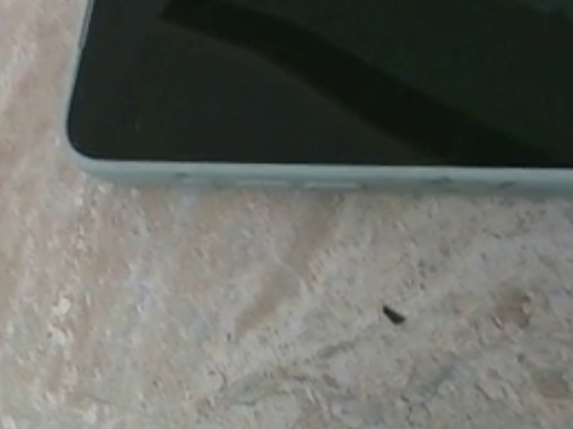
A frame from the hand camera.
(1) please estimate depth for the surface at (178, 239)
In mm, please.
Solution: Somewhere near 182 mm.
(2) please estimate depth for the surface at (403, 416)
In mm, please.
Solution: The depth is 159 mm.
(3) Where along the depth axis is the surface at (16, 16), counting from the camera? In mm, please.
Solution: Roughly 216 mm.
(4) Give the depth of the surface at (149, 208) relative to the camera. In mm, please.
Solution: About 187 mm from the camera.
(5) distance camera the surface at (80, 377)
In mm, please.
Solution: Its depth is about 181 mm.
